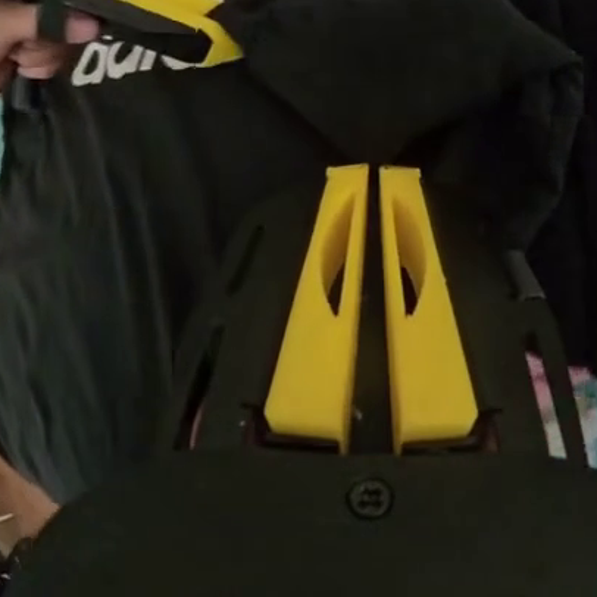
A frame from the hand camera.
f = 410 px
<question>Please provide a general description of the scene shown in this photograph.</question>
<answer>A gripper with two yellow jaws points towards dark fabric that fills most of the view. At the upper left, a hand holds another yellow and black device near white lettering on the fabric. Small areas of multicoloured material are visible at the right edge.</answer>
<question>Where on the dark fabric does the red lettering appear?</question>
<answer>The lettering is white, at the upper left.</answer>
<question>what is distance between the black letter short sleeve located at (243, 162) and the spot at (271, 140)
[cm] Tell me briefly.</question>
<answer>About 2.5 centimetres, straight-line.</answer>
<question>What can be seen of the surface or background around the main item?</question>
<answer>Only small portions are visible, including a light, multicoloured material with pink areas at the lower right.</answer>
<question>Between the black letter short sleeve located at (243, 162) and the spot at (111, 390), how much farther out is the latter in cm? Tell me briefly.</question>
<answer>The spot at (111, 390) sits 6.5 centimetres further back.</answer>
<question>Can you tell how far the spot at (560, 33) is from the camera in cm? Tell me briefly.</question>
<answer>12.1 centimetres from the camera.</answer>
